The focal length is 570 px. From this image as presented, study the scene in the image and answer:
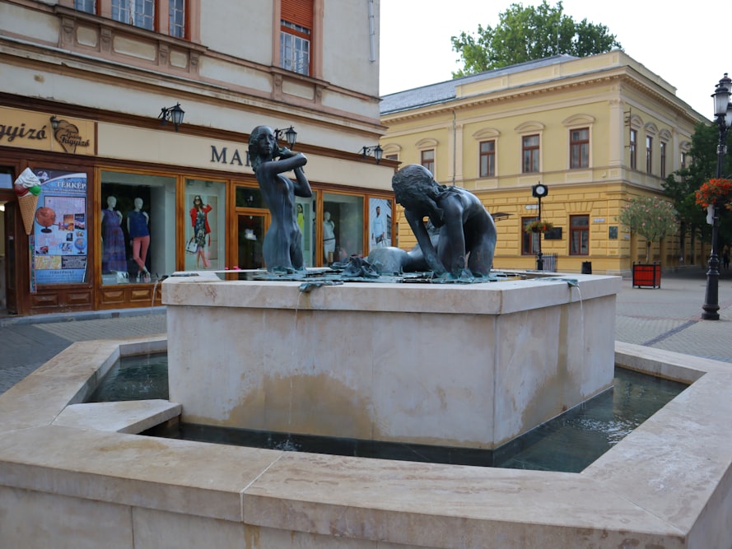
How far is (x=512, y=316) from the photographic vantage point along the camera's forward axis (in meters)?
3.70

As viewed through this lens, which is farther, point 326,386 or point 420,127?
point 420,127

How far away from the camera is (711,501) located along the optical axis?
2.31 metres

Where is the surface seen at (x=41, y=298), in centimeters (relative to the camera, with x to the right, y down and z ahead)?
(-647, 48, 1133)

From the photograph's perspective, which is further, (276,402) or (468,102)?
(468,102)

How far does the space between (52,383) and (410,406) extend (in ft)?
9.58

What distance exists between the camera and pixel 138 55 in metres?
13.1

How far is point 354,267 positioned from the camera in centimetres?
516

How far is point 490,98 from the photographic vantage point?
107ft

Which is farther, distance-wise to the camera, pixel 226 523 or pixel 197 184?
pixel 197 184

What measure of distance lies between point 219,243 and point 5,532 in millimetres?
12327

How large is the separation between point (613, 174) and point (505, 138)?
649 centimetres

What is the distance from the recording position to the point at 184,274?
5948mm

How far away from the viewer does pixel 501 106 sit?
108 ft

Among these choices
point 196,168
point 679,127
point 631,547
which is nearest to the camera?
point 631,547

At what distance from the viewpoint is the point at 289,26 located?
16311mm

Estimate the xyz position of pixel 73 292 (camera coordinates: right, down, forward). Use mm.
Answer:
(-6064, 376, 11793)

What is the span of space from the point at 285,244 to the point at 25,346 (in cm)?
479

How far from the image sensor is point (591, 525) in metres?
2.07

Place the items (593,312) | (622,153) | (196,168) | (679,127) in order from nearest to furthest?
1. (593,312)
2. (196,168)
3. (622,153)
4. (679,127)

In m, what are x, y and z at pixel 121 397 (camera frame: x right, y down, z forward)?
(-2.18, 1.09, 5.06)

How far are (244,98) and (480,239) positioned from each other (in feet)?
36.9

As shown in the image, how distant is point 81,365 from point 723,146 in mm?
13408
